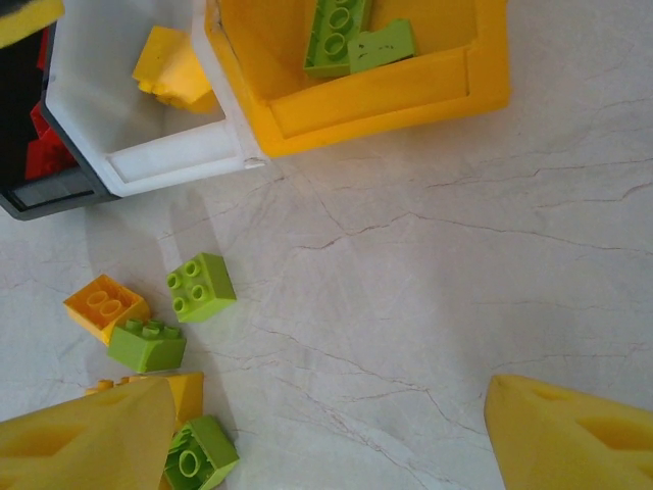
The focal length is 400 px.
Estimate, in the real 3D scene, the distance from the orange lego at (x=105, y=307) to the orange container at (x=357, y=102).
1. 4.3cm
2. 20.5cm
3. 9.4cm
2
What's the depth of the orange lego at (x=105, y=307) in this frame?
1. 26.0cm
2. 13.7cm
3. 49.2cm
1
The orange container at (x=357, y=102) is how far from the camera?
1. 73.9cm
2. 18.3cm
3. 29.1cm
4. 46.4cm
2
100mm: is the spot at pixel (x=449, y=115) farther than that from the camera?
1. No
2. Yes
2
